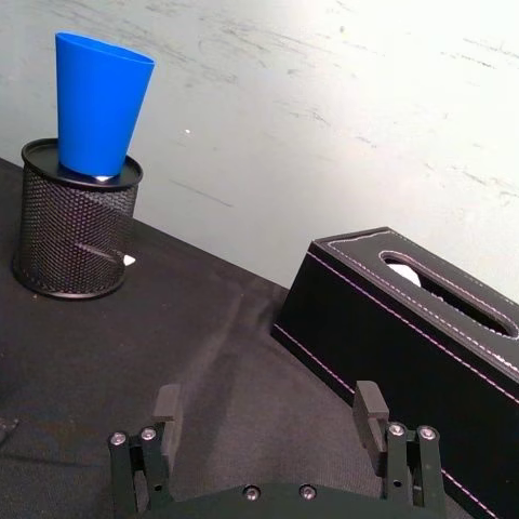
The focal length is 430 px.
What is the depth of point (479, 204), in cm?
58.7
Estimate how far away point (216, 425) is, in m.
0.268
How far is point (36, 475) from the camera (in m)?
0.209
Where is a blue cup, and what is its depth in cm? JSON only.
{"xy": [102, 76], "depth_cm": 25.8}
